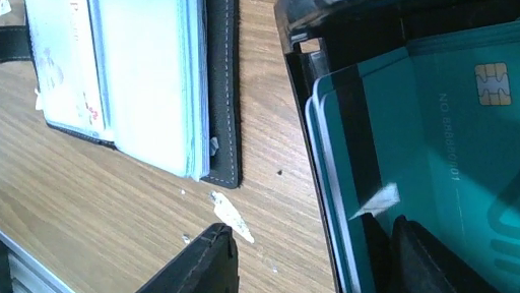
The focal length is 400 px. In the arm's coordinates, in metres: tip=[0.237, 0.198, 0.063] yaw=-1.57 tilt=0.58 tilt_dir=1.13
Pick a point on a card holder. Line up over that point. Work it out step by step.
Card holder: pixel (8, 43)
Spot straight below the gripper: (392, 169)
Error right in the image ≈ -0.231 m
Error up in the image ≈ 0.040 m
Image right, in the arm's axes = (cos(yaw), sin(yaw)) = (cos(-1.57), sin(-1.57)) = (0.001, -1.000)
Image up, in the arm's axes = (-sin(yaw), cos(yaw)) = (1.000, 0.001)
Move = error right × image right + error up × image up = -0.231 × (0.001, -1.000) + 0.040 × (1.000, 0.001) = (0.040, 0.231) m
Goal = tip + move = (0.237, 0.198) + (0.040, 0.231) = (0.277, 0.429) m
Length of the move = √(0.040² + 0.231²) = 0.234 m
Lined up to begin with (within 0.02 m)? 0.234 ≥ 0.02, so no
